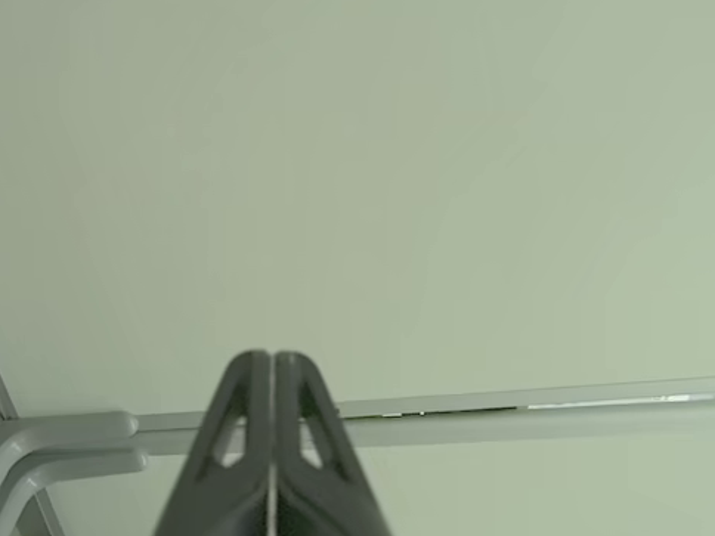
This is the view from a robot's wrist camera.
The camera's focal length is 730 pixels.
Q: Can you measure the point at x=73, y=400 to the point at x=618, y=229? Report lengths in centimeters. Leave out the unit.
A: 66.8
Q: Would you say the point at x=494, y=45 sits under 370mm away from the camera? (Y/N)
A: N
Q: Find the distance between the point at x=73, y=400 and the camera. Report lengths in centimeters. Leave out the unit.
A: 88.0
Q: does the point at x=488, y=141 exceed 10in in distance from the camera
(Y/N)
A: Y
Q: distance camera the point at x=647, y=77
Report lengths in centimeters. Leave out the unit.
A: 72.1
